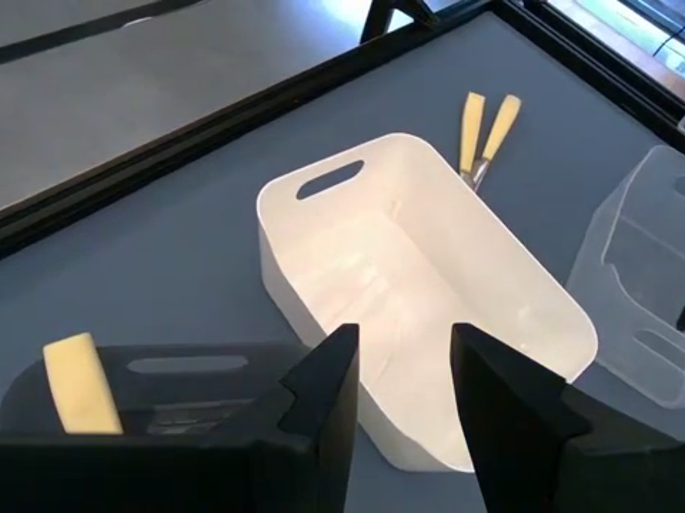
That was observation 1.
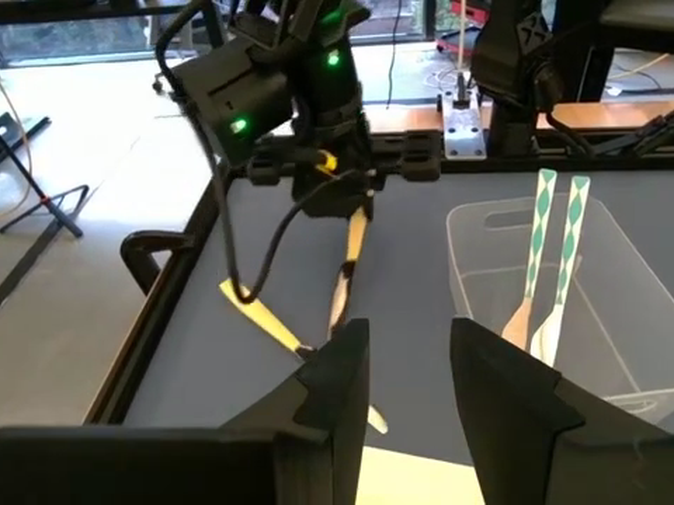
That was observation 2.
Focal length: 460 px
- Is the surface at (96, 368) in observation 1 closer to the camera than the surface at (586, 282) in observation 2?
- yes
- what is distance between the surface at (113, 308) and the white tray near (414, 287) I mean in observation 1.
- 0.209 metres
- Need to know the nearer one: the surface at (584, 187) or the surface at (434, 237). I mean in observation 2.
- the surface at (584, 187)
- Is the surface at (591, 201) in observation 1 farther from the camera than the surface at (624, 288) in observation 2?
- yes
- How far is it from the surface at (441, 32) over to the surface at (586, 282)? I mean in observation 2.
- 3.041 metres
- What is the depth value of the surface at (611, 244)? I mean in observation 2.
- 0.361 metres
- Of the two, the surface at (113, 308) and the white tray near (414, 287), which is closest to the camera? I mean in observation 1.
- the surface at (113, 308)
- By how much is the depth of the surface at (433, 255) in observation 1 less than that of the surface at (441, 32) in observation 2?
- 2.642 metres
